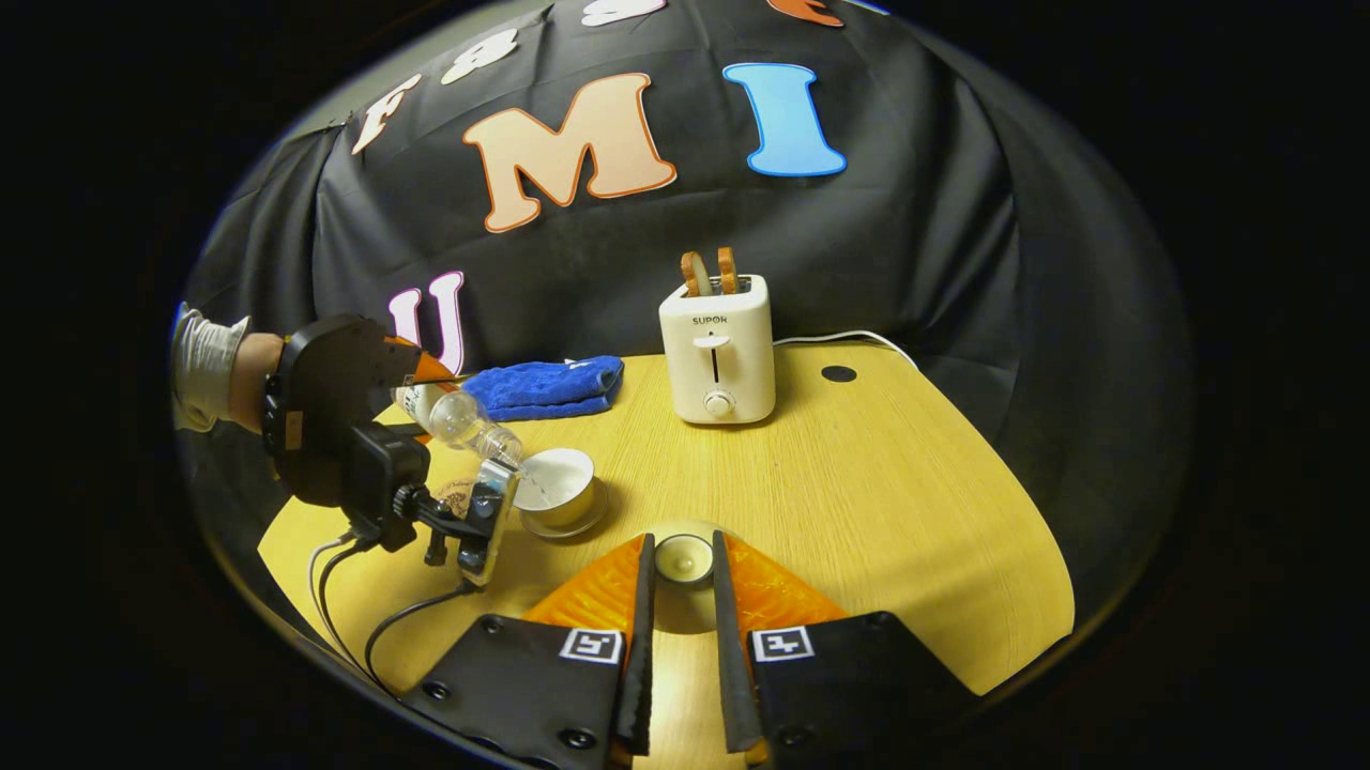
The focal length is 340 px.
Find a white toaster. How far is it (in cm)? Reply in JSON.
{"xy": [715, 327], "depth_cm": 34.6}
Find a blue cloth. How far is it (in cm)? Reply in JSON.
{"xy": [526, 391], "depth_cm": 52.9}
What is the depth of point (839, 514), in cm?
25.9
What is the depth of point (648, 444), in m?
0.408
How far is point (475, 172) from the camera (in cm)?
45.3
